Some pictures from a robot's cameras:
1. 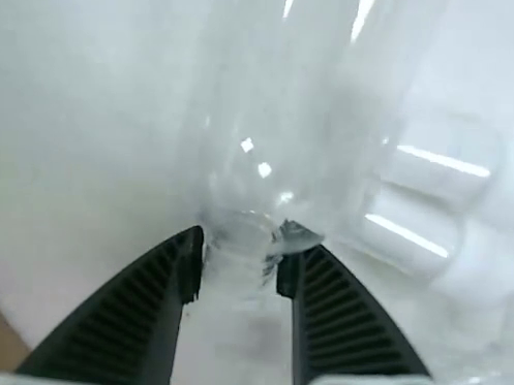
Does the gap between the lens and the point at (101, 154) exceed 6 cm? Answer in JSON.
{"answer": true}
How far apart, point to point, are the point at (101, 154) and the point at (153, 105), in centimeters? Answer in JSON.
{"answer_cm": 2.2}
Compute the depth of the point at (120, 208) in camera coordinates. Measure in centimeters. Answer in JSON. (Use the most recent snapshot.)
{"answer_cm": 13.8}
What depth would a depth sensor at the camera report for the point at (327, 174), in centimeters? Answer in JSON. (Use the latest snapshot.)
{"answer_cm": 12.8}
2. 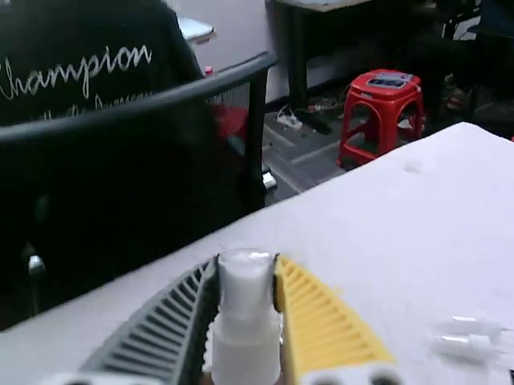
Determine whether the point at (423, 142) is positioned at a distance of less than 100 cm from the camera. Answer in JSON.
{"answer": true}
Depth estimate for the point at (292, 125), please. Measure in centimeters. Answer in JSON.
{"answer_cm": 186.5}
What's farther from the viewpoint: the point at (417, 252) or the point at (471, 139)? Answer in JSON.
{"answer": "point at (471, 139)"}
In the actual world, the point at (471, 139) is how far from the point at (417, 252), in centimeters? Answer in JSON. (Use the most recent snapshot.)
{"answer_cm": 24.2}
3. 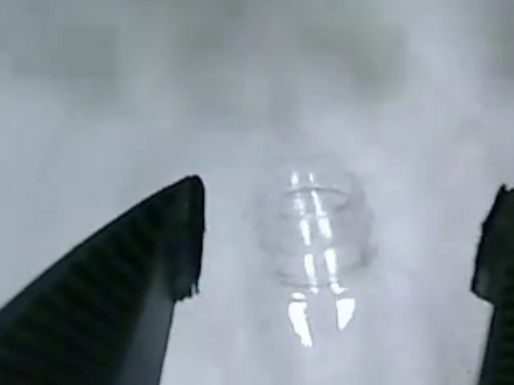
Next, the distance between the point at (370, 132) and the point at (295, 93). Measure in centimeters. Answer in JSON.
{"answer_cm": 1.9}
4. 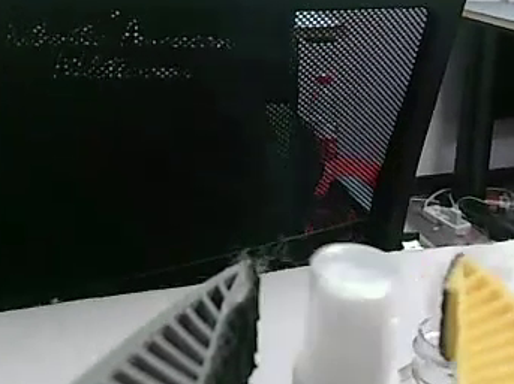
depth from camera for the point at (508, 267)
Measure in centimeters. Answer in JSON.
{"answer_cm": 37.5}
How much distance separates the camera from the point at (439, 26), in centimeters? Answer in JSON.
{"answer_cm": 48.0}
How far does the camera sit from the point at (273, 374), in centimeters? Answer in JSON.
{"answer_cm": 31.4}
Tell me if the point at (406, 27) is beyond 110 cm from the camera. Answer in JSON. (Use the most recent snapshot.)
{"answer": false}
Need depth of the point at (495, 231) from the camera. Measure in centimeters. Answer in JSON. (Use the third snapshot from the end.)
{"answer_cm": 42.0}
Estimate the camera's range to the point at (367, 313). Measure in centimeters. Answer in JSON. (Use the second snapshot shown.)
{"answer_cm": 35.9}
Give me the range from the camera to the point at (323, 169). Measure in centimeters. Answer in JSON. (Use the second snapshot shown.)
{"answer_cm": 161.9}
